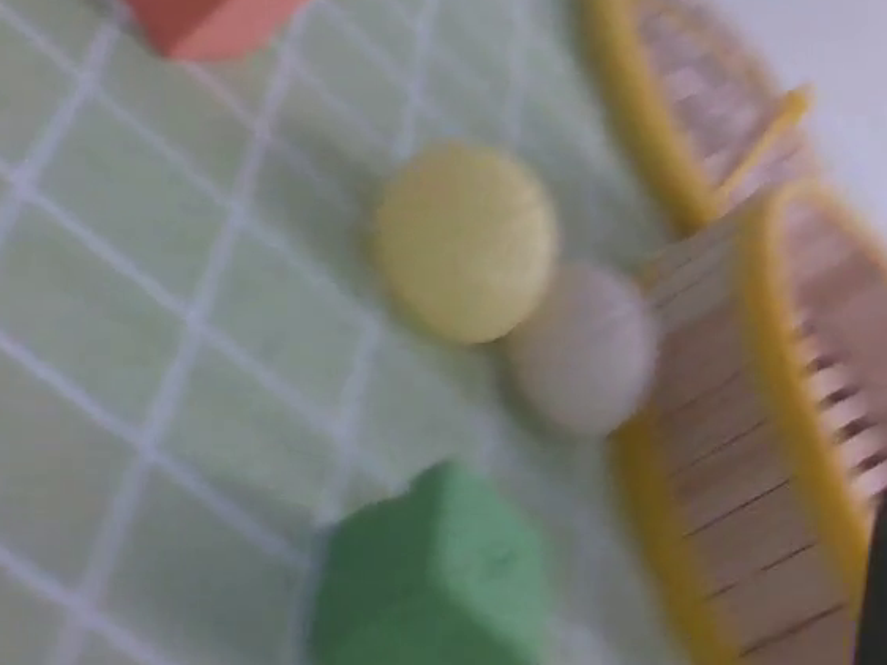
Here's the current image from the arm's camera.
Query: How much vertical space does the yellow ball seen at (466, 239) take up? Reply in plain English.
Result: I'd say 1.6in.
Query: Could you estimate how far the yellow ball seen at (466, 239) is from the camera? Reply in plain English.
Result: The depth is 14.7in.
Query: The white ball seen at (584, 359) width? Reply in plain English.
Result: About 1.6in.
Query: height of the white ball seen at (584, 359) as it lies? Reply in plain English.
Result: It's 1.5in tall.
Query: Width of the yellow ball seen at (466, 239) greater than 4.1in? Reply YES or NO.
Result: NO
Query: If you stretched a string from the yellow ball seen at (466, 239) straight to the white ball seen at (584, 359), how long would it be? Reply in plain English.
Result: Looks like 2.1in.
